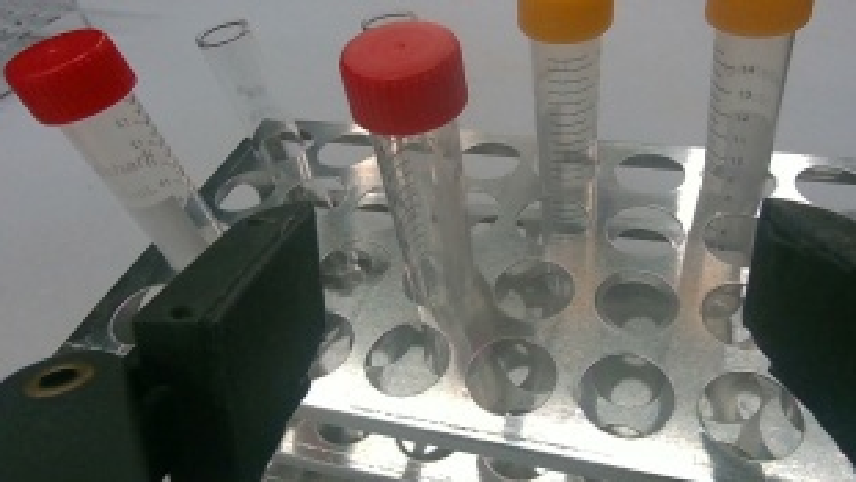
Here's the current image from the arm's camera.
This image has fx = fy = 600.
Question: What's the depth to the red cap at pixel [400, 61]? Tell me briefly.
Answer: I'd say 9.8 cm.

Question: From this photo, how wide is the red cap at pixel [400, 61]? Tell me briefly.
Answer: Looks like 2.0 cm.

